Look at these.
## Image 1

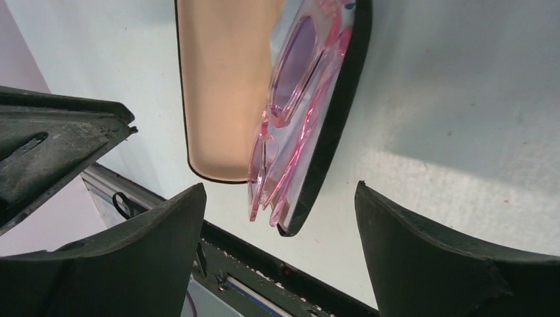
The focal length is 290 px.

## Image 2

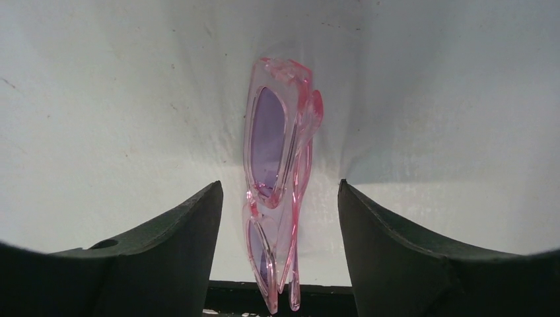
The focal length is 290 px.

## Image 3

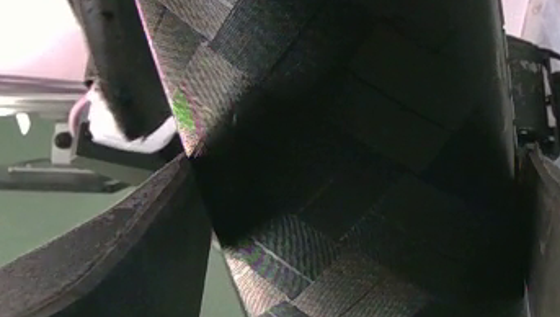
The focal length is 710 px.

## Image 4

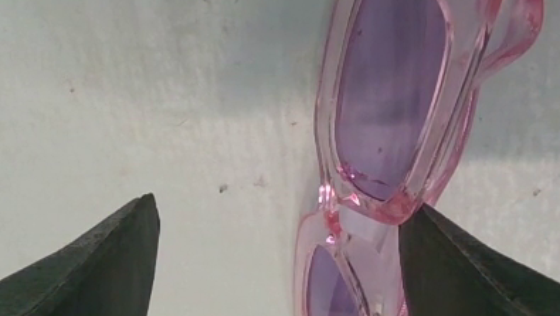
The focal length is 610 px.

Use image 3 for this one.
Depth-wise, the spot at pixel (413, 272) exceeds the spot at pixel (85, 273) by 4.3 centimeters.
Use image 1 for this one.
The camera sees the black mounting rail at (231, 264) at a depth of 35.6 centimeters.
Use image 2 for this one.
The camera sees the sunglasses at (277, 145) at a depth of 15.0 centimeters.
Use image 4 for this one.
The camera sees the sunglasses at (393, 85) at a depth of 14.9 centimeters.
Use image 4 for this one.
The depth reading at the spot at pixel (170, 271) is 20.9 centimeters.
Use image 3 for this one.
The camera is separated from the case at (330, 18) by 11.1 centimeters.
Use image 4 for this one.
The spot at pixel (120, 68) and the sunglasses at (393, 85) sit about 7.4 centimeters from each other.
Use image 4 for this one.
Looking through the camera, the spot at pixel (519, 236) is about 16.8 centimeters away.
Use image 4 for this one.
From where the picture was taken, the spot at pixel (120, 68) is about 16.7 centimeters away.
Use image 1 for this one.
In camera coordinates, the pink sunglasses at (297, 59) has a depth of 13.0 centimeters.
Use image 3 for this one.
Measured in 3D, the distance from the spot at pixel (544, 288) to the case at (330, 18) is 5.8 centimeters.
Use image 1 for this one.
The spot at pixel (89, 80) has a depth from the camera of 36.8 centimeters.
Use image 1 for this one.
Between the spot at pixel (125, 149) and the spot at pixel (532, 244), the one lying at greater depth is the spot at pixel (125, 149).
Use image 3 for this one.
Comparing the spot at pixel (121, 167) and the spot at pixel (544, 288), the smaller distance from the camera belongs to the spot at pixel (544, 288).
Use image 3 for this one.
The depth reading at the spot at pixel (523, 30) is 82.5 centimeters.
